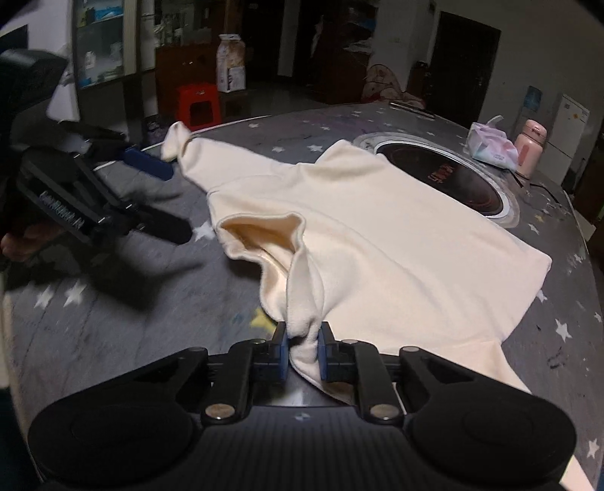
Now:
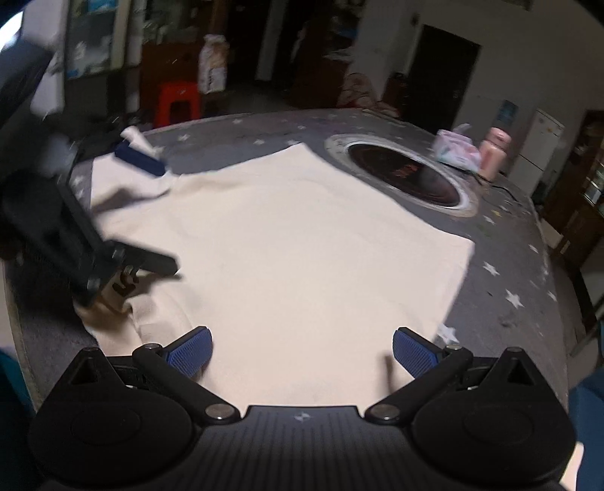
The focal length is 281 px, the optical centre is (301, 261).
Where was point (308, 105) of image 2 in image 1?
[333, 99]
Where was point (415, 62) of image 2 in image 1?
[436, 51]
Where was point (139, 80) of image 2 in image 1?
[155, 84]
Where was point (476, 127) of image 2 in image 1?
[503, 115]
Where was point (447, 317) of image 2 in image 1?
hidden
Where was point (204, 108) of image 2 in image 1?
[225, 109]
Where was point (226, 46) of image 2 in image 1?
[242, 45]
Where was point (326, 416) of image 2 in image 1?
on the gripper
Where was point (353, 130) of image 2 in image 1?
[382, 128]
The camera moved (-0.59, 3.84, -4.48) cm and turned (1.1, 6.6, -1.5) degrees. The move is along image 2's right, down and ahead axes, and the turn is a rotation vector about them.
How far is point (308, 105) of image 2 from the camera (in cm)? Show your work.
Same point in image 1: (333, 99)
Lens distortion: too large to triangulate
Depth ≈ 351.9 cm
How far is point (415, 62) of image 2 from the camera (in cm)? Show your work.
Same point in image 1: (436, 51)
Lens distortion: too large to triangulate
Depth ≈ 353.5 cm
